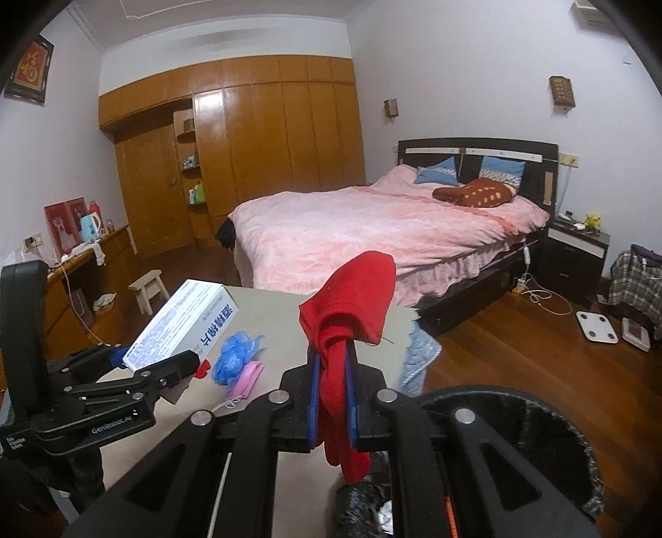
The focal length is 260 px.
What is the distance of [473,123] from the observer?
1.743 metres

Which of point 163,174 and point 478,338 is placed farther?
point 163,174

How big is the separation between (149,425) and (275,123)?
349.1 centimetres

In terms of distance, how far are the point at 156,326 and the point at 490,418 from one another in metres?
0.426

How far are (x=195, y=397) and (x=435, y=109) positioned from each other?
2962mm

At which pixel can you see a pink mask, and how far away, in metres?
[246,379], 0.362 metres

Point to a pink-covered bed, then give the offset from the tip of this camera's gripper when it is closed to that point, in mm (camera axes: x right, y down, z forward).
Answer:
[372, 232], offset (160, -228, 831)

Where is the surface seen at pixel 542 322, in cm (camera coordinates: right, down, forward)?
(118.8, 22.6, 105.2)

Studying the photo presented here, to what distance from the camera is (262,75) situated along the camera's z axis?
2.401 metres

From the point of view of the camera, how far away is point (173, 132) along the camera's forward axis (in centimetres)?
261.6

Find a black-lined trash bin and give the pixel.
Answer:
(538, 418)

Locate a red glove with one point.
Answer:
(352, 306)

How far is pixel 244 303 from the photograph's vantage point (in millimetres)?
616

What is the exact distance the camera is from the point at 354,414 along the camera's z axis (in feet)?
0.247

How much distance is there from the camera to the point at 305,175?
3.271 meters

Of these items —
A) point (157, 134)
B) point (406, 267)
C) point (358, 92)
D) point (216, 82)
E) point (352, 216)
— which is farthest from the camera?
point (358, 92)

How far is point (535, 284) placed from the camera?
4.462ft

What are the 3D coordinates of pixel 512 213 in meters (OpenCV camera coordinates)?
(1.112, -0.422, 1.233)

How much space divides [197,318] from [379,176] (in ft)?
11.920

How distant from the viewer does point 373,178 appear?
3.486 m

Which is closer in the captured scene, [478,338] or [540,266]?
[478,338]
